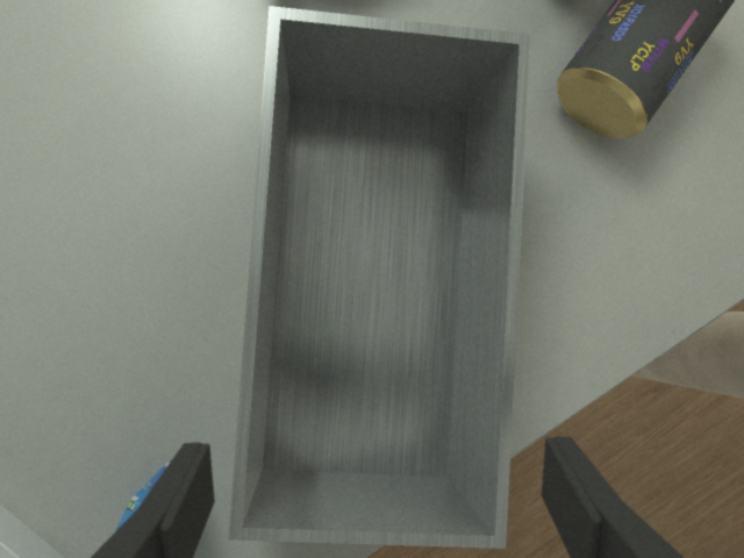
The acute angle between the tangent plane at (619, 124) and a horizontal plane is 90°.
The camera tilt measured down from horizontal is 84°.
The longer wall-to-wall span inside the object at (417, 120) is 25 centimeters.
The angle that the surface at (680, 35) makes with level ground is 19°.
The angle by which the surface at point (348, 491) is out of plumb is 0°.
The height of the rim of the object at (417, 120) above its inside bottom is 11 centimeters.
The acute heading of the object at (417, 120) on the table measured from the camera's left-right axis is 86°.
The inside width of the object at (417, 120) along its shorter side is 12 centimeters.
